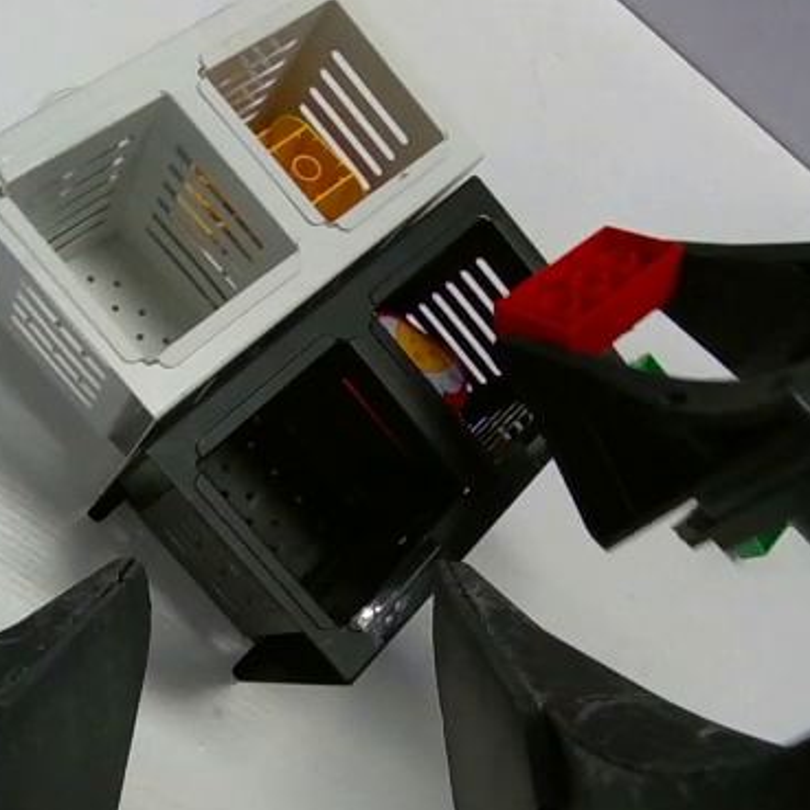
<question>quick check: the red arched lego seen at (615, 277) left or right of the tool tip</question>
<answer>right</answer>
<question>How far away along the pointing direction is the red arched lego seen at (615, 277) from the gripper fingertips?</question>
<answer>16.0 centimetres</answer>
